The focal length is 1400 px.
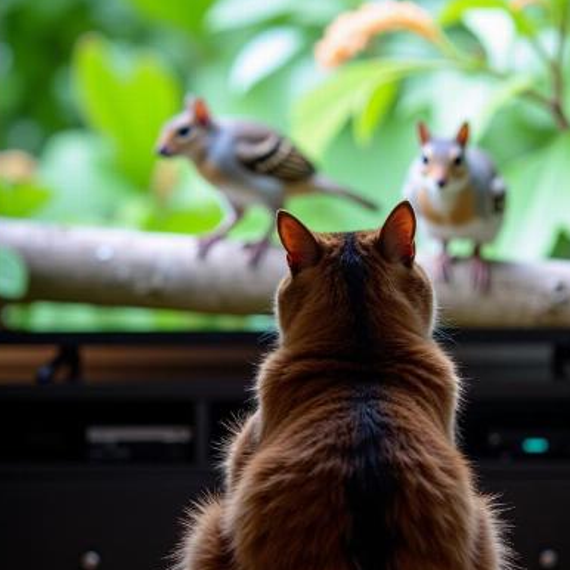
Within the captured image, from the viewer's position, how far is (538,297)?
3348 millimetres

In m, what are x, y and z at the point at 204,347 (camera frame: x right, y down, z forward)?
(-0.21, 0.17, 3.68)

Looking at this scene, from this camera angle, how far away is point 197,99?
11.0 ft

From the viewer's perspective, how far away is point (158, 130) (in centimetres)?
340

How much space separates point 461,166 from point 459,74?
1.04ft

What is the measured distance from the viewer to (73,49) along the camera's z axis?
345 centimetres

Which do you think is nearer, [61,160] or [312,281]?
[312,281]

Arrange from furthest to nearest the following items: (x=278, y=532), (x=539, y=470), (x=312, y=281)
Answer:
(x=539, y=470)
(x=312, y=281)
(x=278, y=532)

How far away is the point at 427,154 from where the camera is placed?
3.17 metres

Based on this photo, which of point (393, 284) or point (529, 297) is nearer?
point (393, 284)

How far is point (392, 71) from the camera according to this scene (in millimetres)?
3397

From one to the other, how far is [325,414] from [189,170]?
2148 millimetres

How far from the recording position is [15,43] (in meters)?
3.43

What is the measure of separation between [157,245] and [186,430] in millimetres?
464

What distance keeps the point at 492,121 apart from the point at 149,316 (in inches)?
37.6

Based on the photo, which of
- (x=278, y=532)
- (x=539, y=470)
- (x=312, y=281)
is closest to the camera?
(x=278, y=532)

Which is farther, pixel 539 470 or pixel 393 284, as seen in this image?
pixel 539 470

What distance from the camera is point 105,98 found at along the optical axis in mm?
3404

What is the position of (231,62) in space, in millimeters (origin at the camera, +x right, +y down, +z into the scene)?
(-130, -537, 3415)

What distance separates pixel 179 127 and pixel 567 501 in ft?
4.12

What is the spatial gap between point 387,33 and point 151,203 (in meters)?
0.70

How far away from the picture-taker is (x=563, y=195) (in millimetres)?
3355

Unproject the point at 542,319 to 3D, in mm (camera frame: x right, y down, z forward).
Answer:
(622, 83, 3357)
